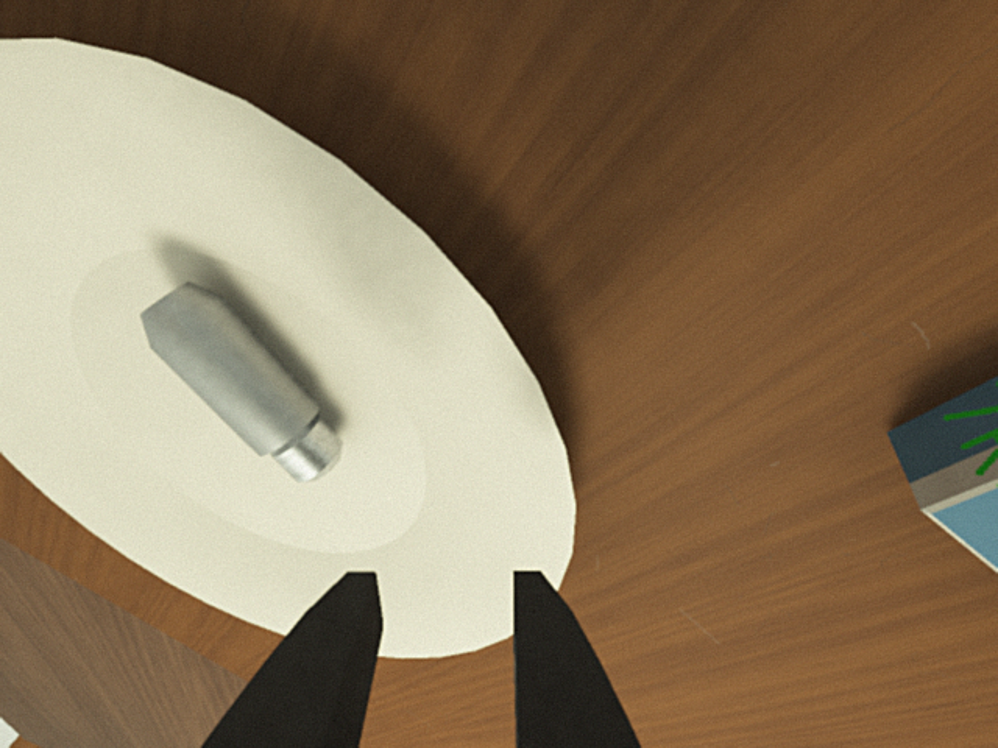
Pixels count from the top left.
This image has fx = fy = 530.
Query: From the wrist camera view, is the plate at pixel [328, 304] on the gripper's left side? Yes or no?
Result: Yes.
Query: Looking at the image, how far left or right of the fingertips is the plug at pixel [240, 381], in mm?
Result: Left: 50mm.
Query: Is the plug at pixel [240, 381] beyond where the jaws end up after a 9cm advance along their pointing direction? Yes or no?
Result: No.
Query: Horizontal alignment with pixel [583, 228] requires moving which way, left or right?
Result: Right.
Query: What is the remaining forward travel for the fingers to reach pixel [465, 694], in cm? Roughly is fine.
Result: 8cm.
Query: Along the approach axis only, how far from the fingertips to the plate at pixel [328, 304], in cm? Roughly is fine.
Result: 5cm.
